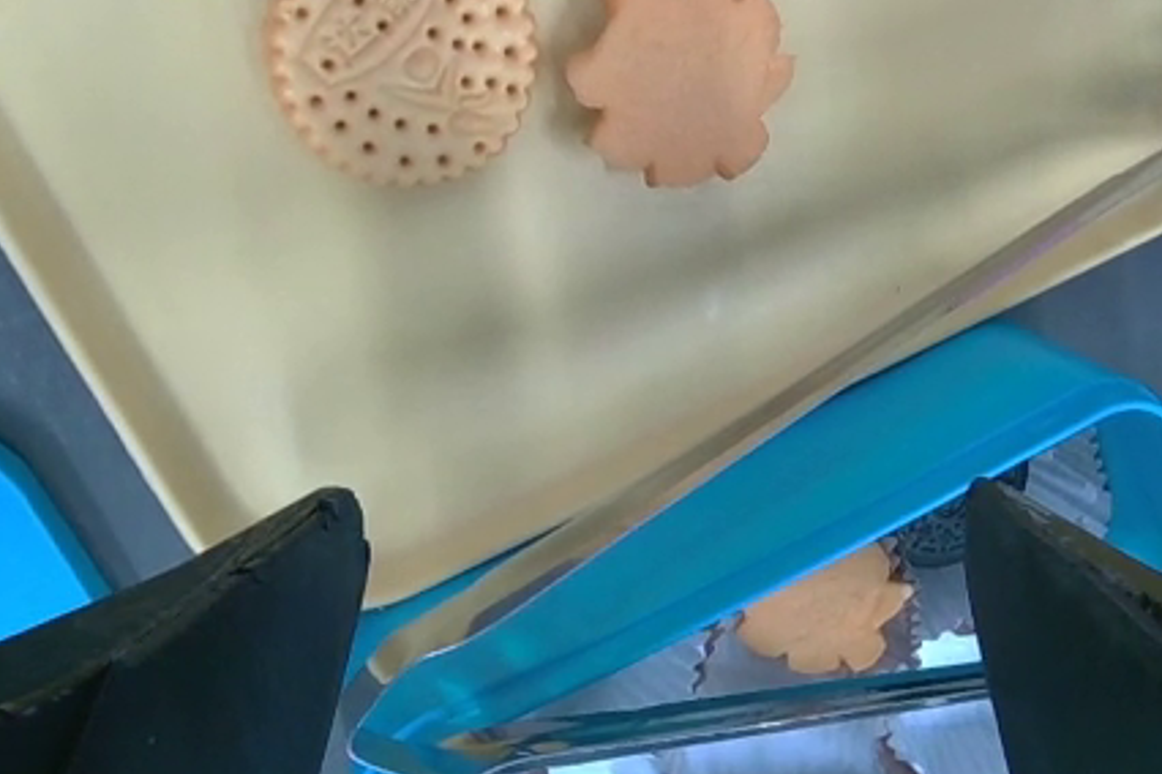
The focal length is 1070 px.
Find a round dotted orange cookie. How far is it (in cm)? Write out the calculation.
Location: (399, 17)
Endpoints: (268, 61), (534, 32)
Apparent size = sqrt((534 - 268)^2 + (61 - 32)^2) = 268 px
Physical size: about 4.7 cm
Depth = focal length * physical size / apparent size = 1070 * 4.7 / 268 = 18.8 cm
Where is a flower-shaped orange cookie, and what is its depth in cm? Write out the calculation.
Location: (683, 72)
Endpoints: (604, 32), (762, 117)
Apparent size = sqrt((762 - 604)^2 + (117 - 32)^2) = 179 px
Physical size: about 3.6 cm
Depth = focal length * physical size / apparent size = 1070 * 3.6 / 179 = 21.5 cm
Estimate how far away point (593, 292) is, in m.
0.227
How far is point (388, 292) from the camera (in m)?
0.212
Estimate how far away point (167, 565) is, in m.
0.217
